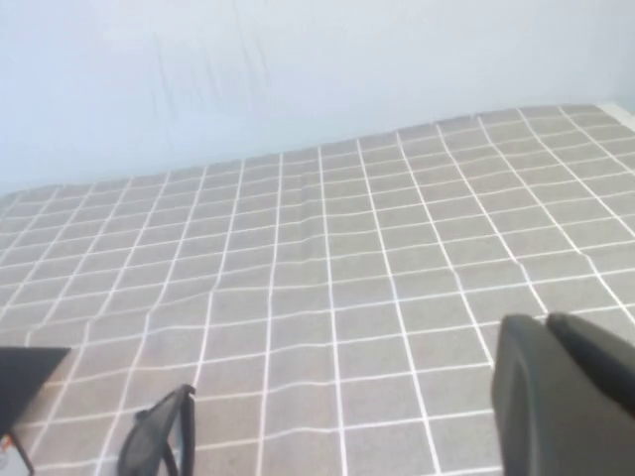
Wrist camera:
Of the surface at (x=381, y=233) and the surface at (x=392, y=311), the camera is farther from the surface at (x=381, y=233).
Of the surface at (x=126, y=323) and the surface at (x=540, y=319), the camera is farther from the surface at (x=126, y=323).
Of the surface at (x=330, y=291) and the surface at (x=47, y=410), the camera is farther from the surface at (x=330, y=291).
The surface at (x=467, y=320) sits 43.6 cm from the camera.
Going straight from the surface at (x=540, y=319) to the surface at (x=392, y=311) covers 10.5 cm.
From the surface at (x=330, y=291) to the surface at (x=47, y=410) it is 22.7 cm.
